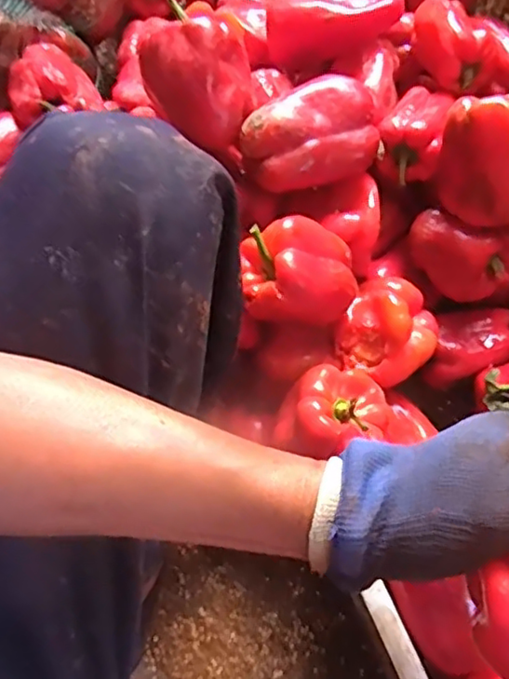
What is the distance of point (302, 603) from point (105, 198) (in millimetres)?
475

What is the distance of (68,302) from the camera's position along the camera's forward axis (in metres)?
0.312

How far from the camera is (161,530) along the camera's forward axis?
0.933ft

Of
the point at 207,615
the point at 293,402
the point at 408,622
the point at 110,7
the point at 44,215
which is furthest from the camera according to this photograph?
the point at 110,7

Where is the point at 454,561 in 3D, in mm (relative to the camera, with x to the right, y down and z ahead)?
(84, 93, 253)

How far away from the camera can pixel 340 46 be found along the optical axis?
69.1cm

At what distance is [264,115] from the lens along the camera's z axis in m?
0.578

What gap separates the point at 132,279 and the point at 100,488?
98 millimetres

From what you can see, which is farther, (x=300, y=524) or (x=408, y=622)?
(x=408, y=622)

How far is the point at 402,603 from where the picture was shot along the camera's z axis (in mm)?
367

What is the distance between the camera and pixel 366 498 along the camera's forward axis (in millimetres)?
266

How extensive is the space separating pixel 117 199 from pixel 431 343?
38.7 centimetres

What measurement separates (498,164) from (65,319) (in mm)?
414

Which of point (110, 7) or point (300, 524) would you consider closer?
point (300, 524)

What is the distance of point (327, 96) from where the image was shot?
584 millimetres

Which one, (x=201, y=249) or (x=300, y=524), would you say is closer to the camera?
(x=300, y=524)

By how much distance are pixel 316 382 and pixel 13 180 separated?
0.313 metres

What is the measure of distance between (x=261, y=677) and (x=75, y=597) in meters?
0.345

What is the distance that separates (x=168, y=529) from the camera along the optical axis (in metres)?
0.284

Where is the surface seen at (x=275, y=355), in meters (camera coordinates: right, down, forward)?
(0.021, 0.015, 0.590)

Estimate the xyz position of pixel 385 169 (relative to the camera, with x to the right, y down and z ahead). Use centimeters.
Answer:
(13.4, -17.1, 65.0)

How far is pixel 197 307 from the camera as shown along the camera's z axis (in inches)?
13.21

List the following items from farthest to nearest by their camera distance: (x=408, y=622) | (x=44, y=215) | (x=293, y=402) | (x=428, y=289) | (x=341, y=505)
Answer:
(x=428, y=289) → (x=293, y=402) → (x=408, y=622) → (x=44, y=215) → (x=341, y=505)
